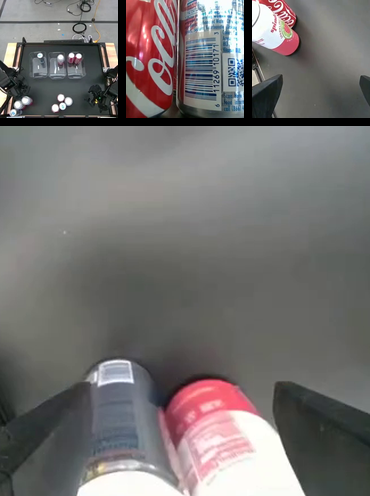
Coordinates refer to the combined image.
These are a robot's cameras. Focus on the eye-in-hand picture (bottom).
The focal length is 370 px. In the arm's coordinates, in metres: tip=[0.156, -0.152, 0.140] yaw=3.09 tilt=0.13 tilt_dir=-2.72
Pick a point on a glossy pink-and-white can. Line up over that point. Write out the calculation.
Glossy pink-and-white can: at (219, 439)
Where the gripper would land: (139, 300)
Error right in the picture ≈ 0.033 m
Error up in the picture ≈ -0.056 m
Picture right, in the arm's axes = (cos(yaw), sin(yaw)) = (cos(3.09), sin(3.09)) = (-0.999, 0.052)
Picture up, in the arm's axes = (-sin(yaw), cos(yaw)) = (-0.052, -0.999)
Move = error right × picture right + error up × picture up = 0.033 × (-0.999, 0.052) + (-0.056) × (-0.052, -0.999) = (-0.030, 0.058) m
New position = tip + move = (0.156, -0.152) + (-0.030, 0.058) = (0.126, -0.094) m
Length of the move = √((-0.030)² + 0.058²) = 0.065 m
Lined up already (within 0.02 m)? 0.065 ≥ 0.02, so no
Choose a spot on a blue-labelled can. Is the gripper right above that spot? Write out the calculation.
Blue-labelled can: at (116, 424)
Where the gripper would land: (139, 300)
Error right in the picture ≈ -0.020 m
Error up in the picture ≈ -0.040 m
Picture right, in the arm's axes = (cos(yaw), sin(yaw)) = (cos(3.09), sin(3.09)) = (-0.999, 0.052)
Picture up, in the arm's axes = (-sin(yaw), cos(yaw)) = (-0.052, -0.999)
Move = error right × picture right + error up × picture up = -0.020 × (-0.999, 0.052) + (-0.040) × (-0.052, -0.999) = (0.022, 0.039) m
New position = tip + move = (0.156, -0.152) + (0.022, 0.039) = (0.178, -0.113) m
Length of the move = √(0.022² + 0.039²) = 0.045 m
Lined up (within 0.02 m)? 0.045 ≥ 0.02, so no
